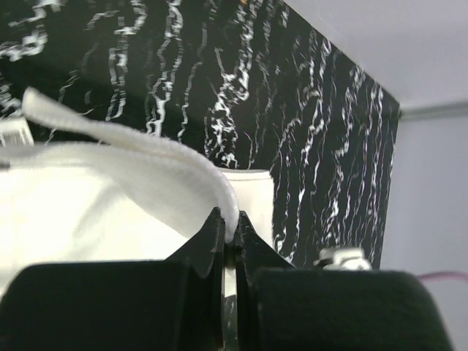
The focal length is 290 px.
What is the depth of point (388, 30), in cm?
54.9
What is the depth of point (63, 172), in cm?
29.2
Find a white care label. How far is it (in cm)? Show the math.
Pixel: (15, 131)
Opposite edges: (15, 118), (17, 145)
Size in pixels = sqrt((17 - 15)^2 + (145 - 118)^2) = 27 px
Real size ≈ 2.8 cm
Distance from the camera = focal length * real size / size in pixels = 290 * 2.8 / 27 = 30.1 cm
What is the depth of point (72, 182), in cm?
29.6
